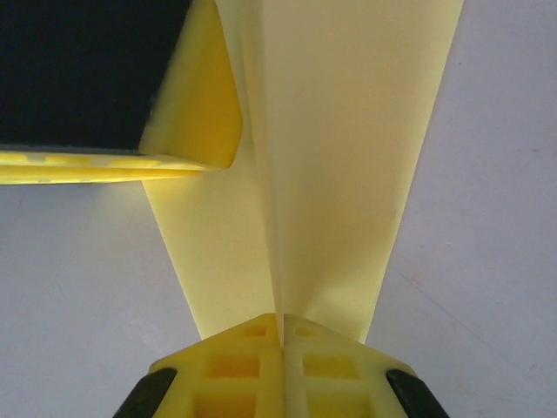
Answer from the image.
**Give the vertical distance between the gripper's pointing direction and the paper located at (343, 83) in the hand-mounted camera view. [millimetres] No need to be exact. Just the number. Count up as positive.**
59

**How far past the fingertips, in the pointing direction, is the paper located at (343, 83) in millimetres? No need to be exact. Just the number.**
47

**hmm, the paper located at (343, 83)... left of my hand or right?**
right

